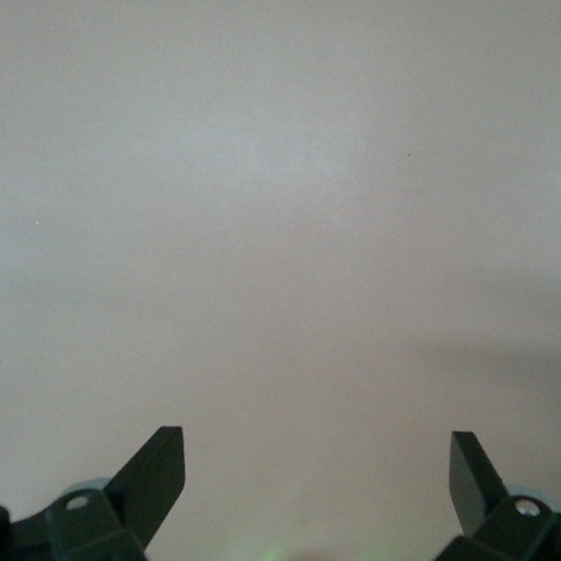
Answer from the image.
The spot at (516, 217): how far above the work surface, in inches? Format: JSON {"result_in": 0}
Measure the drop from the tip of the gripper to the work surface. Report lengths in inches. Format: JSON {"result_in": 18}
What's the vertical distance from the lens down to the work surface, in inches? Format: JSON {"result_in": 23}
